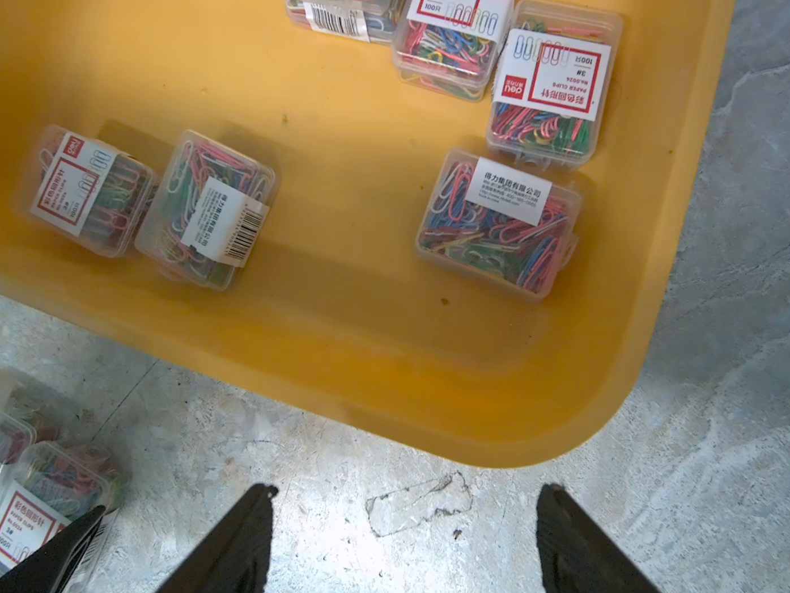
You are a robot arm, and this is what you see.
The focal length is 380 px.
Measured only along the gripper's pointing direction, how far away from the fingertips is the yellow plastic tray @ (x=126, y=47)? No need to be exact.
~0.21m
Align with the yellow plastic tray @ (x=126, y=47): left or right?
Left
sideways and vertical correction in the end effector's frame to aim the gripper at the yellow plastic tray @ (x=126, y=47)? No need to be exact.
Left 0.17m and up 0.11m
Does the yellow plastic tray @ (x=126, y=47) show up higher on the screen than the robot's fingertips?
Yes
